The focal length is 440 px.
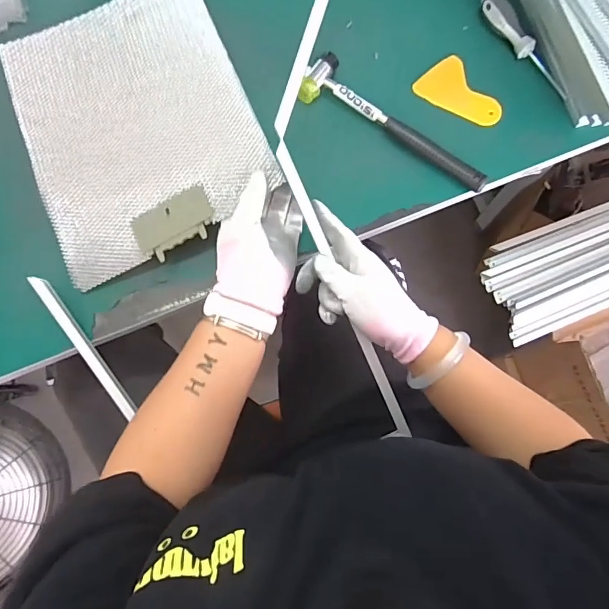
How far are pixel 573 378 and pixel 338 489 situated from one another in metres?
0.664

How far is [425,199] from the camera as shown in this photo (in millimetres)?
503

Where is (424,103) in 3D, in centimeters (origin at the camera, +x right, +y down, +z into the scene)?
(14.4, -24.0, 53.3)

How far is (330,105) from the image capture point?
1.738 feet

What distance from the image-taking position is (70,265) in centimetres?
48.4

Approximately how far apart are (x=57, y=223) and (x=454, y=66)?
494 millimetres

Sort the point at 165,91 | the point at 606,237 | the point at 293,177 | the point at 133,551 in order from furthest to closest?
1. the point at 606,237
2. the point at 165,91
3. the point at 293,177
4. the point at 133,551

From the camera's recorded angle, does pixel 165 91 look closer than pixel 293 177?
No

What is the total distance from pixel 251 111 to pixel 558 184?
909 millimetres

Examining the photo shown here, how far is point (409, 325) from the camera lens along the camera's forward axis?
419 millimetres

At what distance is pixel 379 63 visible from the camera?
1.789 feet

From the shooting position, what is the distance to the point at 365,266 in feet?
1.405

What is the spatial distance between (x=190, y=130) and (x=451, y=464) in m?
0.422

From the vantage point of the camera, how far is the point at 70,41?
1.772 feet

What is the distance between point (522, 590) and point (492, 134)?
1.596ft

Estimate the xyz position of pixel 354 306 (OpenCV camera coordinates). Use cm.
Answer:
(4.9, 0.3, 42.3)

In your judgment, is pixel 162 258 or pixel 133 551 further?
pixel 162 258

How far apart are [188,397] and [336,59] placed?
42.1 cm

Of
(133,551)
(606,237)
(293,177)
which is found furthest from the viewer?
(606,237)

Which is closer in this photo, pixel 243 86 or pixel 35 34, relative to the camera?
pixel 243 86

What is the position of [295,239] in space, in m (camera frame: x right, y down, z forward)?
(-0.009, -0.071, 0.489)

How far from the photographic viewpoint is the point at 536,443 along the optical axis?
389 mm

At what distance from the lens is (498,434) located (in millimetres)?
404
